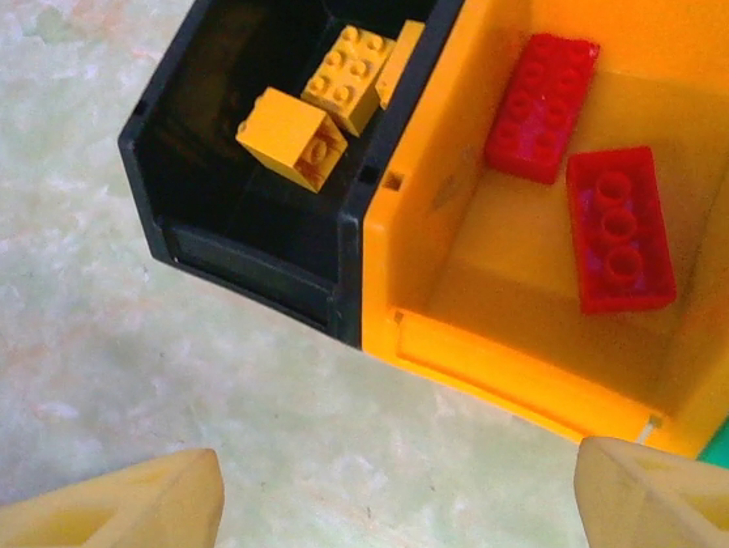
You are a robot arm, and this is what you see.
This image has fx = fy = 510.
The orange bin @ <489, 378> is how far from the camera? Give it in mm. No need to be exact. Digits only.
184
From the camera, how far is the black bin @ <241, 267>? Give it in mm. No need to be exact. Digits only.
228
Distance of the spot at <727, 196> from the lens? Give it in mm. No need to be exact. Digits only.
187
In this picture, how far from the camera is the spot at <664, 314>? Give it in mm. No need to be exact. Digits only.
200
